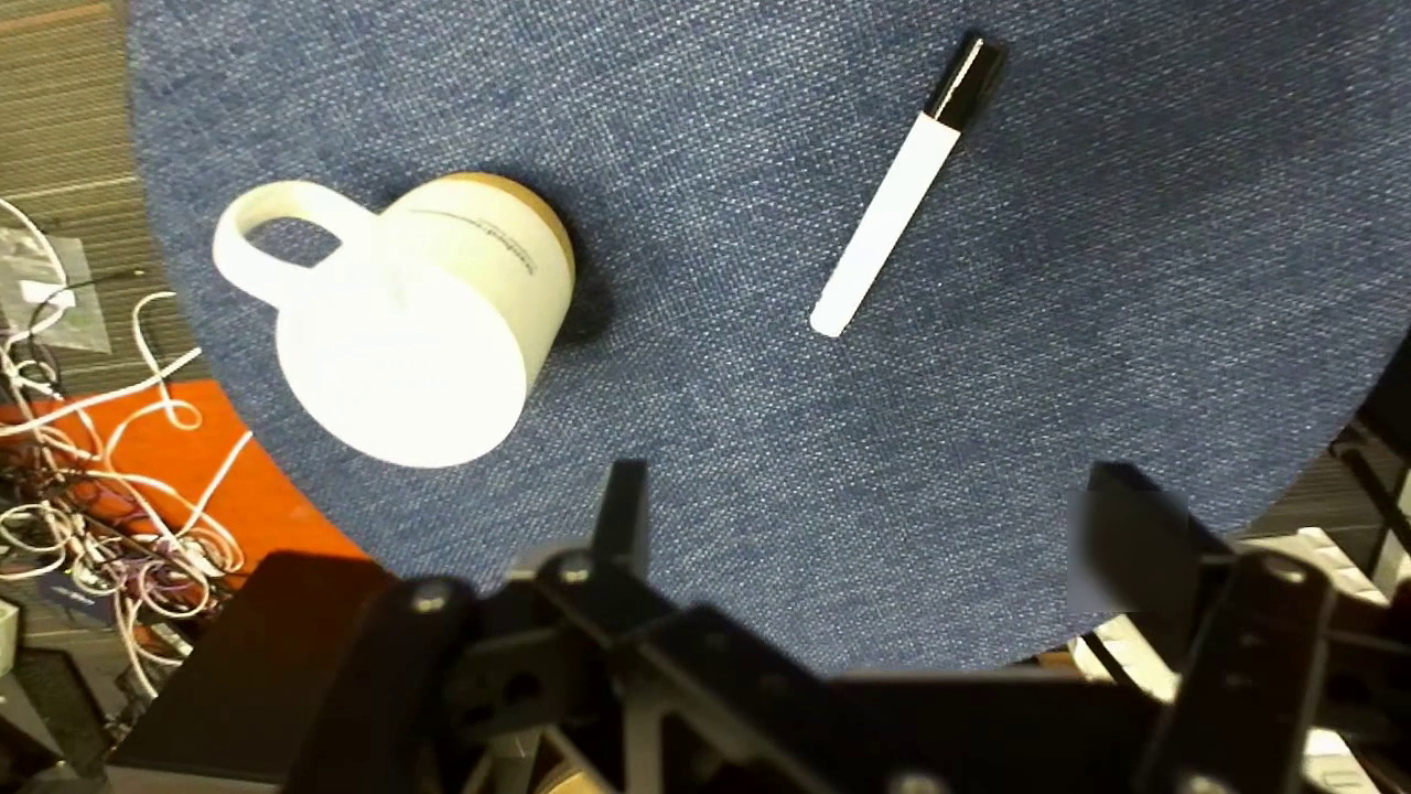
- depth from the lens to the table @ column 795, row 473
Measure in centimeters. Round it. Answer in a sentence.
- The camera sees the table @ column 795, row 473 at a depth of 44 cm.
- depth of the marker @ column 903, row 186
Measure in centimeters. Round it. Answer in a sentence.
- The camera sees the marker @ column 903, row 186 at a depth of 33 cm.
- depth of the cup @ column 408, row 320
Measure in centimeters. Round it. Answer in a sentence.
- The camera sees the cup @ column 408, row 320 at a depth of 28 cm.
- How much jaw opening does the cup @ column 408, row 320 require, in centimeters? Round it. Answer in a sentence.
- A grasp on the cup @ column 408, row 320 requires a jaw opening of about 10 cm.
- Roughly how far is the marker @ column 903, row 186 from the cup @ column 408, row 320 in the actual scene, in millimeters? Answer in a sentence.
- The 3D distance between the marker @ column 903, row 186 and the cup @ column 408, row 320 comes to 200 mm.
